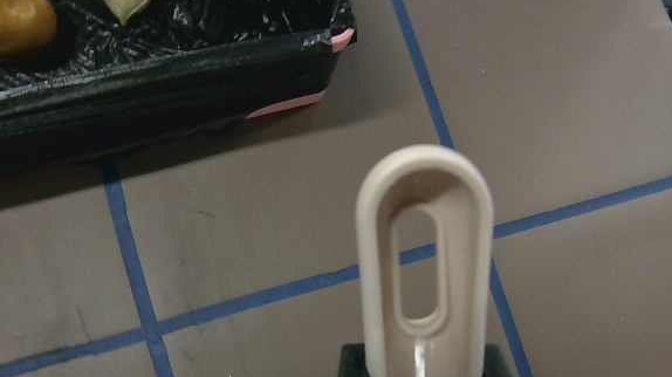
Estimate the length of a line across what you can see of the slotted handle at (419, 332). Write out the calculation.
True span ≈ 2.9 cm
Endpoints: (364, 332), (484, 332)
Span in pixels = 484 - 364 = 120 px
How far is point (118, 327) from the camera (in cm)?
35.7
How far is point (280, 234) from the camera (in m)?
0.39
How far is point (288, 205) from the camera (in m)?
0.39
